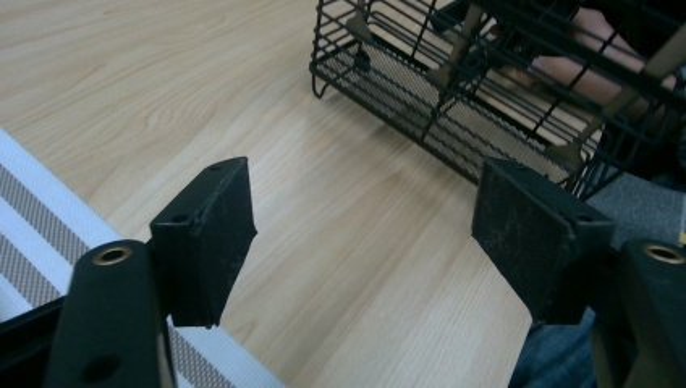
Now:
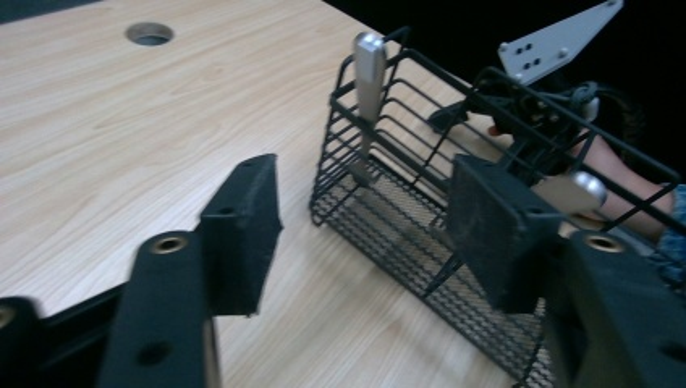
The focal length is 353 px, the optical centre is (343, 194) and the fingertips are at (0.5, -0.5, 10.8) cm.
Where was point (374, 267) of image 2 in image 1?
[377, 129]
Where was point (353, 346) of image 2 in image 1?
[352, 190]
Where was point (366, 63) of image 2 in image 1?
out of view
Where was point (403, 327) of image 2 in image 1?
[403, 179]
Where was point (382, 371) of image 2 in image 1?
[381, 210]
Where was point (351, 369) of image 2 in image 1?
[351, 207]
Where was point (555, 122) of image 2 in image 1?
out of view
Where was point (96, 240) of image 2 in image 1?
[108, 96]
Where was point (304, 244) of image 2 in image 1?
[306, 111]
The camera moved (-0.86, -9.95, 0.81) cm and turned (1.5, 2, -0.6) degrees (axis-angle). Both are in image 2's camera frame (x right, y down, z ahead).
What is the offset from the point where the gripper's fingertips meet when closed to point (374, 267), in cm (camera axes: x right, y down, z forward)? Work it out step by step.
Match in image 1: (377, 129)
Lens distortion: small
Corrected for the turn = (377, 129) rotated by (-1.5, -2, 0.6) degrees = (365, 139)
Disparity in y = 139 − 267 = -128 px
Pixels from centre = 139 − 194 = -55 px
Depth = (focal length × move down − pixels from centre × move ahead) ÷ disparity = (353 × (-9.95) − (-55) × 0.81) ÷ (-128) = (-3512.35 − (-44.55)) ÷ (-128) = -3467.8 ÷ (-128) = 27.1 cm
Right of the camera = (x − centre x) × depth ÷ focal length = (374 − 343) × 27.1 ÷ 353 = 2.4 cm
Down from the camera = (y − centre y) × depth ÷ focal length = (267 − 194) × 27.1 ÷ 353 = 5.6 cm
Offset = (right, down, depth) − fingertips = (2.4, 5.6, 27.1) − (0.5, -0.5, 10.8) = (1.9, 6.1, 16.3) cm
Is that point where the fingertips would close? no
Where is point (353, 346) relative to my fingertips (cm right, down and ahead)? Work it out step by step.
Match in image 1: (352, 190)
Lens distortion: small
Corrected for the turn = (352, 190) rotated by (-1.5, -2, 0.6) degrees = (340, 199)
Disparity in y = 199 − 346 = -147 px
Pixels from centre = 199 − 194 = 5 px
Depth = (focal length × move down − pixels from centre × move ahead) ÷ disparity = (353 × (-9.95) − 5 × 0.81) ÷ (-147) = (-3512.35 − 4.05) ÷ (-147) = -3516.4 ÷ (-147) = 23.9 cm
Right of the camera = (x − centre x) × depth ÷ focal length = (353 − 343) × 23.9 ÷ 353 = 0.7 cm
Down from the camera = (y − centre y) × depth ÷ focal length = (346 − 194) × 23.9 ÷ 353 = 10.3 cm
Offset = (right, down, depth) − fingertips = (0.7, 10.3, 23.9) − (0.5, -0.5, 10.8) = (0.2, 10.8, 13.1) cm
Is that point where the fingertips would close? no
